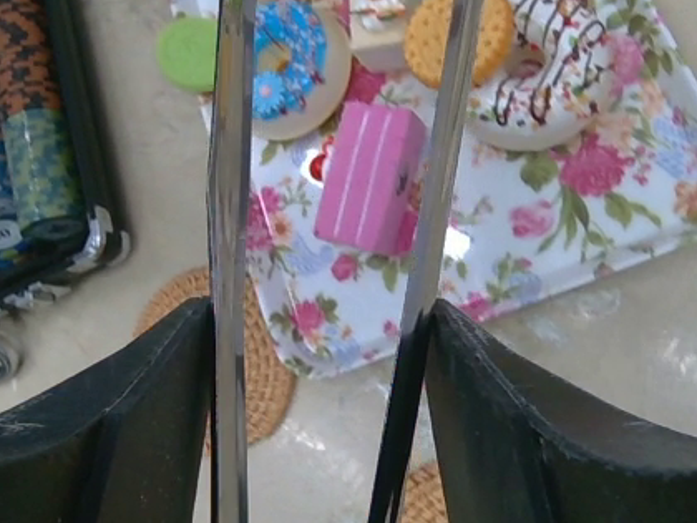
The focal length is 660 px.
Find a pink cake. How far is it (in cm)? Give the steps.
Location: (380, 140)
Opposite edges: (358, 248), (383, 104)
Apparent span = sqrt((383 - 358)^2 + (248 - 104)^2) = 146 px
True span: about 6.6 cm
Depth = focal length * true span / apparent span = 660 * 6.6 / 146 = 29.8 cm
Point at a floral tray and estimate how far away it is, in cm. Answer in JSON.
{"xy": [649, 183], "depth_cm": 27.2}
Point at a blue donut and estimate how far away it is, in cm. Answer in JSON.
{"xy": [287, 24], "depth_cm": 31.3}
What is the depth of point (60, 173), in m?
0.357
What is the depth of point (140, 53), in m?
0.396
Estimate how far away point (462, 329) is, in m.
0.120
